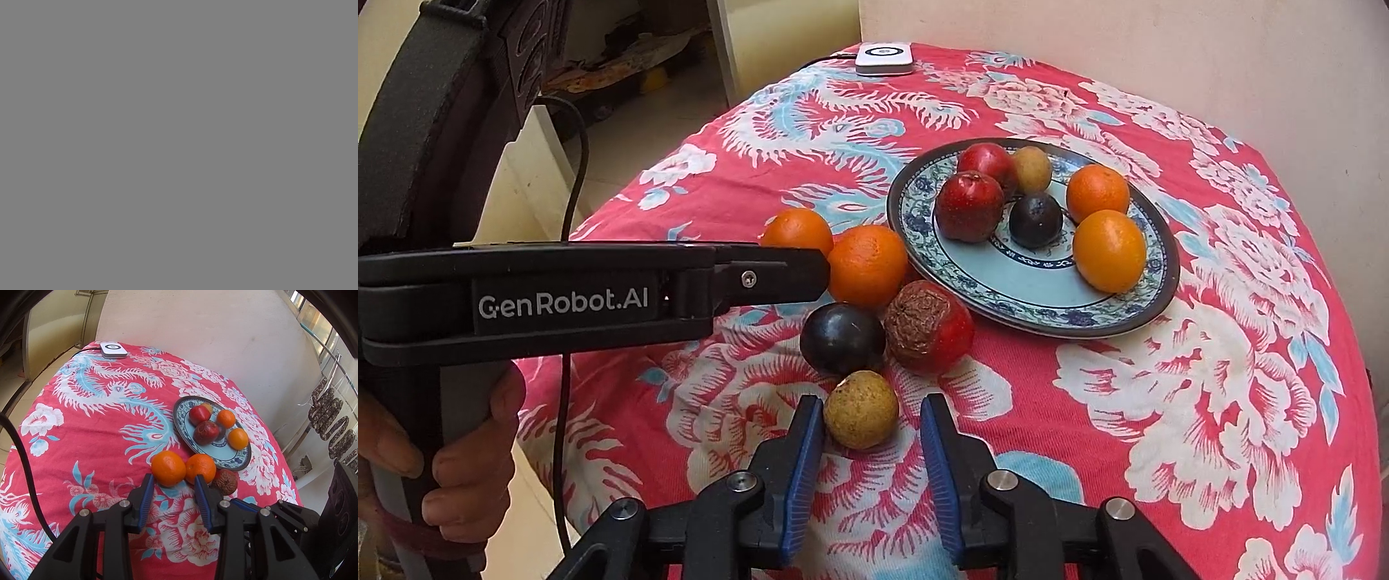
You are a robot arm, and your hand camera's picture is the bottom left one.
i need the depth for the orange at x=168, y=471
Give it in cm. 12 cm
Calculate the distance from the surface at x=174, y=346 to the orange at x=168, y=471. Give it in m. 0.43 m
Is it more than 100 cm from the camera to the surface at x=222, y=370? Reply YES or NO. NO
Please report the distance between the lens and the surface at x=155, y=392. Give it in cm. 22 cm
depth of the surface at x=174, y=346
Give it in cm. 37 cm
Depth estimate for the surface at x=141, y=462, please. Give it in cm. 14 cm
